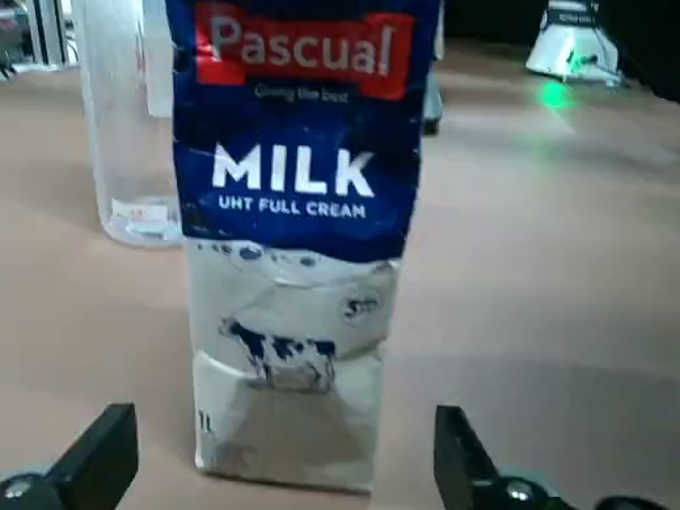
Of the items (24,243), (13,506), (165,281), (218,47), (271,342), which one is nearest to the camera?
(13,506)

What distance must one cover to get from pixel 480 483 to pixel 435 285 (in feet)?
0.814

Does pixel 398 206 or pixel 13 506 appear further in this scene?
pixel 398 206

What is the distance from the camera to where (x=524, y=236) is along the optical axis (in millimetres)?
430

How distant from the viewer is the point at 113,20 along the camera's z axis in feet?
0.925

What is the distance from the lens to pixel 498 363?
285 millimetres

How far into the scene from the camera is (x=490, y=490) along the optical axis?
99 millimetres

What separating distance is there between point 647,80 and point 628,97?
0.183 metres

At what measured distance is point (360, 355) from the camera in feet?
0.544

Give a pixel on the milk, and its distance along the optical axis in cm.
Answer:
(299,215), 14.3 cm

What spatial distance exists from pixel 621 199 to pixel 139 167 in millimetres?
466

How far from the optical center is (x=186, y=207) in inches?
5.64

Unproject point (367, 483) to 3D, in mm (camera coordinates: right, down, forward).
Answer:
(11, 90, 202)

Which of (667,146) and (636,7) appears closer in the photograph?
(667,146)

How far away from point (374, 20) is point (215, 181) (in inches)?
2.32

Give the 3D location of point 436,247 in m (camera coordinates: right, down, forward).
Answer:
(0.075, -0.006, 0.400)

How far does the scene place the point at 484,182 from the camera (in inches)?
21.06

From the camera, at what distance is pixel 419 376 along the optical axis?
10.61 inches
